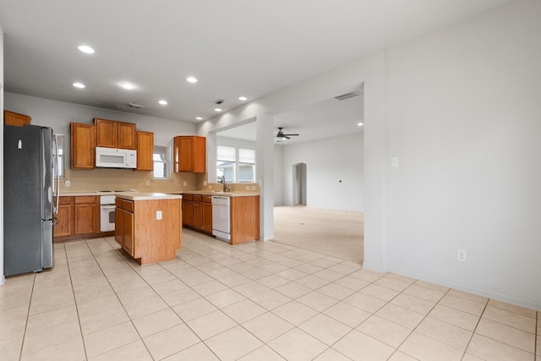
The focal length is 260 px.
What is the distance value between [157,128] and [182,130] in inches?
25.6

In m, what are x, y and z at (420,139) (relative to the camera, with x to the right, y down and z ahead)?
(1.74, -0.48, 3.00)

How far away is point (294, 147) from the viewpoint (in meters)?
12.1

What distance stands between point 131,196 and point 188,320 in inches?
86.2

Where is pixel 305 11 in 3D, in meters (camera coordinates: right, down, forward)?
(0.35, -1.67, 2.55)

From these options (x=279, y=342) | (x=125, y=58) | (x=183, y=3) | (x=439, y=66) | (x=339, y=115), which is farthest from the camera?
(x=339, y=115)

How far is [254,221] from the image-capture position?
5.03 meters

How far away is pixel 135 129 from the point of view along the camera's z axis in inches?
235

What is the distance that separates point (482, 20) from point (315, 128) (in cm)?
613

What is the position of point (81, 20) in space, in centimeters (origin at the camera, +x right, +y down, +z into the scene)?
(-195, -165, 266)

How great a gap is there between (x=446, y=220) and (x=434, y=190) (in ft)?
1.11

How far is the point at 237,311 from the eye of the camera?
7.41 feet

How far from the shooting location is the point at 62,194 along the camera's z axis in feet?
16.0

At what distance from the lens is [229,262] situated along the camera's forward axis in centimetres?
366

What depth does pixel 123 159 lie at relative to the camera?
570cm

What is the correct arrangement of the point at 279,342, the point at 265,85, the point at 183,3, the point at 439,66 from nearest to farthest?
1. the point at 279,342
2. the point at 183,3
3. the point at 439,66
4. the point at 265,85

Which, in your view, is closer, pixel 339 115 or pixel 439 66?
pixel 439 66

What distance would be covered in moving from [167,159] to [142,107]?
154 centimetres

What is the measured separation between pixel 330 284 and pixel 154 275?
210 cm

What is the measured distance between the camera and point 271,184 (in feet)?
16.6

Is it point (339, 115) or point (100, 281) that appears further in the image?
point (339, 115)

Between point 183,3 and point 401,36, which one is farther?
point 401,36

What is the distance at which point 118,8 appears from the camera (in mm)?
2479
